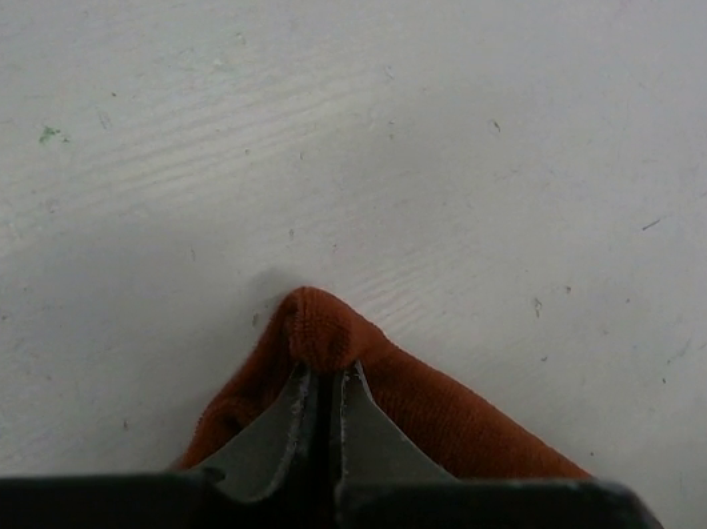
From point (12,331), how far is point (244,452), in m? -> about 0.083 m
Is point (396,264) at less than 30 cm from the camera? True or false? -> true
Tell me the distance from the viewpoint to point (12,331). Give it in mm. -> about 129 mm
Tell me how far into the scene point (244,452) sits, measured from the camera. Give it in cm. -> about 8.2 cm
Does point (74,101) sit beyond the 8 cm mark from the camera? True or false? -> true
